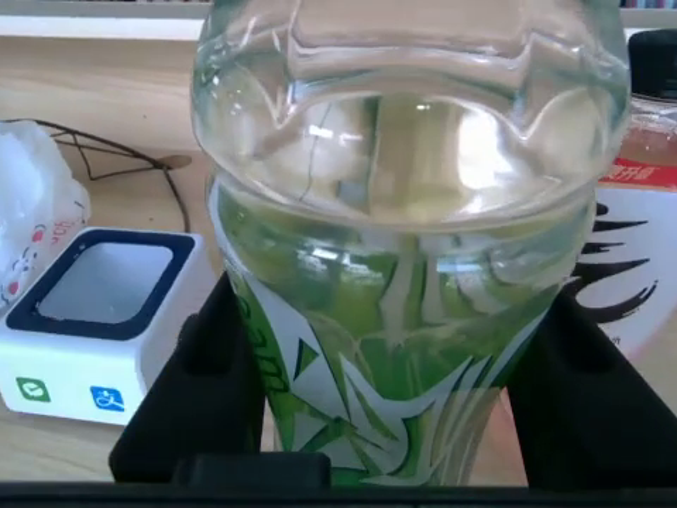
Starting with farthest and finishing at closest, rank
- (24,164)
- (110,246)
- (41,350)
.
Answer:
(24,164), (110,246), (41,350)

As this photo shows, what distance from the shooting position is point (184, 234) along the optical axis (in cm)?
31.5

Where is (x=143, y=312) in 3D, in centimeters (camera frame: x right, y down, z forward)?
(-11.0, 3.3, 26.1)

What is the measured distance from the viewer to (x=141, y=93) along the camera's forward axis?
23.15 inches

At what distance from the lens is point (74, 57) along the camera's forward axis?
0.579 metres

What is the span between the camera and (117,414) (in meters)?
0.257

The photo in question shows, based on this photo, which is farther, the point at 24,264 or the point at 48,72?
the point at 48,72

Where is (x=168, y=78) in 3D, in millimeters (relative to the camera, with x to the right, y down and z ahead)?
(-210, -217, 568)

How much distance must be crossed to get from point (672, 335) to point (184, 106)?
0.561m

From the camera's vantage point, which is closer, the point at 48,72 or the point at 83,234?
the point at 83,234

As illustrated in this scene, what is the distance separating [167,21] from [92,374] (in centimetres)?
34.5

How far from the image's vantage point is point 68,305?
27.3 cm

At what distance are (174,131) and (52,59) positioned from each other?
172mm

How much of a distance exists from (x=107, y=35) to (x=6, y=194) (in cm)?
19.1

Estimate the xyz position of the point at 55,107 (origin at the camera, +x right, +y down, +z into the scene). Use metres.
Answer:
(-0.385, -0.199, 0.628)

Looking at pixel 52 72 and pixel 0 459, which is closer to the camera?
pixel 0 459

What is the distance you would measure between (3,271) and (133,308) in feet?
0.531

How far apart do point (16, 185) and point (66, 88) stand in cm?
28.8

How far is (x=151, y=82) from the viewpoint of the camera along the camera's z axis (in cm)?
57.6

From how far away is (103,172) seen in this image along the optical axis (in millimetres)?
570

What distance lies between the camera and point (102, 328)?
0.254 metres

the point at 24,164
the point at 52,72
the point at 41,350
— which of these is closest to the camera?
the point at 41,350

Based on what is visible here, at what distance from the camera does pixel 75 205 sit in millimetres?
432
